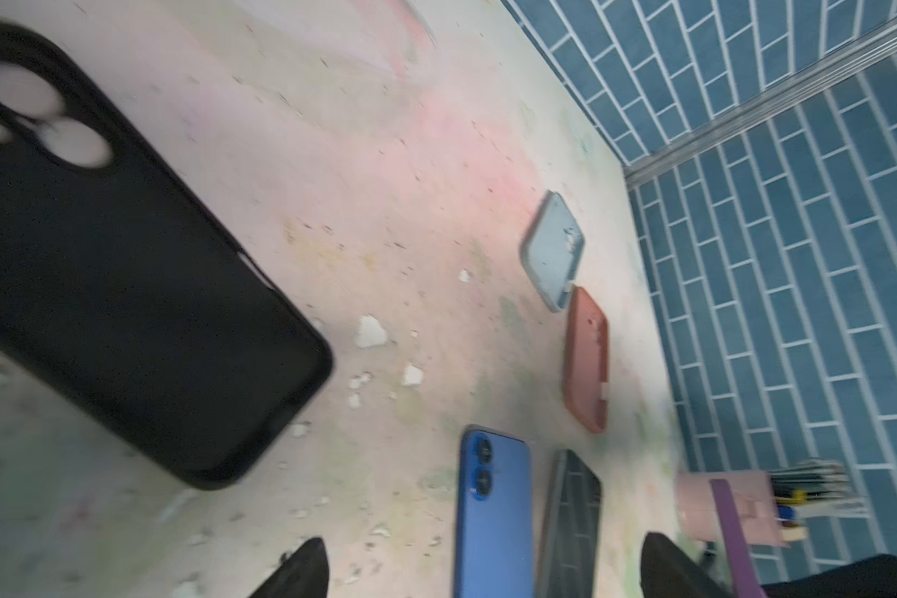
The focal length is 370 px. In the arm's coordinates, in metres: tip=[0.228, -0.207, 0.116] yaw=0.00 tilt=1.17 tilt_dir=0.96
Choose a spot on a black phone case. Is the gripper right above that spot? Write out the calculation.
Black phone case: pixel (123, 295)
Where the gripper would land: (274, 535)
Error right in the image ≈ -0.067 m
Error up in the image ≈ 0.077 m
Image right, in the arm's axes = (cos(yaw), sin(yaw)) = (cos(0.00), sin(0.00)) = (1.000, 0.000)
Image up, in the arm's axes = (-sin(yaw), cos(yaw)) = (0.000, 1.000)
Move = error right × image right + error up × image up = -0.067 × (1.000, 0.000) + 0.077 × (0.000, 1.000) = (-0.067, 0.077) m
Goal = tip + move = (0.228, -0.207) + (-0.067, 0.077) = (0.161, -0.130) m
Distance to move = √((-0.067)² + 0.077²) = 0.102 m
Lined up (within 0.02 m)? 0.102 ≥ 0.02, so no
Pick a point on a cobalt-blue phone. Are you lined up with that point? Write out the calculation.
Cobalt-blue phone: pixel (495, 523)
Where the gripper would land: (274, 535)
Error right in the image ≈ 0.133 m
Error up in the image ≈ -0.001 m
Image right, in the arm's axes = (cos(yaw), sin(yaw)) = (cos(0.00), sin(0.00)) = (1.000, 0.000)
Image up, in the arm's axes = (-sin(yaw), cos(yaw)) = (0.000, 1.000)
Move = error right × image right + error up × image up = 0.133 × (1.000, 0.000) + (-0.001) × (0.000, 1.000) = (0.133, -0.001) m
Goal = tip + move = (0.228, -0.207) + (0.133, -0.001) = (0.361, -0.208) m
Distance to move = √(0.133² + (-0.001)²) = 0.133 m
Lined up (within 0.02 m)? 0.133 ≥ 0.02, so no
